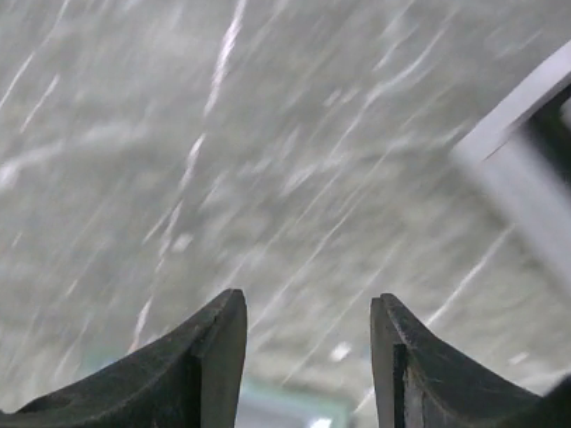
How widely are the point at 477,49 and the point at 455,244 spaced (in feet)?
0.37

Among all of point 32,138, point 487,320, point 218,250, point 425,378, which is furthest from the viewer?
point 32,138

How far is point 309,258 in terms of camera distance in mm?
316

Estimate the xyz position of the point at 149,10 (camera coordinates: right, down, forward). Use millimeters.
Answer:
(-82, -123, 347)

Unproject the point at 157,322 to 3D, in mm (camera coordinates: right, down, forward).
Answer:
(-75, 64, 330)

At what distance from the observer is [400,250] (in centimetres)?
30.7

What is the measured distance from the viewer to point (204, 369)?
3.86 inches

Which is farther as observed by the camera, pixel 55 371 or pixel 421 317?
pixel 55 371

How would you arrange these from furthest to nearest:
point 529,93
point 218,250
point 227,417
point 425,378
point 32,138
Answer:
1. point 32,138
2. point 218,250
3. point 529,93
4. point 227,417
5. point 425,378

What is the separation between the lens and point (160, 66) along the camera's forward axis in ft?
1.12

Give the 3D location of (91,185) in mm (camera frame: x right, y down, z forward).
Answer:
(-116, -17, 344)

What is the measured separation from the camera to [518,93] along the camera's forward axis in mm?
240

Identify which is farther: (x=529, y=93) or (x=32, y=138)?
(x=32, y=138)

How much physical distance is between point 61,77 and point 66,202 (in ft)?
0.25

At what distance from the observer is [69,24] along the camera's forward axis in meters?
0.36

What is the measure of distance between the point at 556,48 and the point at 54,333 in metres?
0.34

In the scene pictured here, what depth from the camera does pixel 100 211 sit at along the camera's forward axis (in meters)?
0.34

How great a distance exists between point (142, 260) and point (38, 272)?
0.219 ft

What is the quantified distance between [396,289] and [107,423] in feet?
0.84

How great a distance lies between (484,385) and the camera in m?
0.08

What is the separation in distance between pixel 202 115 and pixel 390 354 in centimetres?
26.0

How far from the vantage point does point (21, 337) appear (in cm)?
34.5
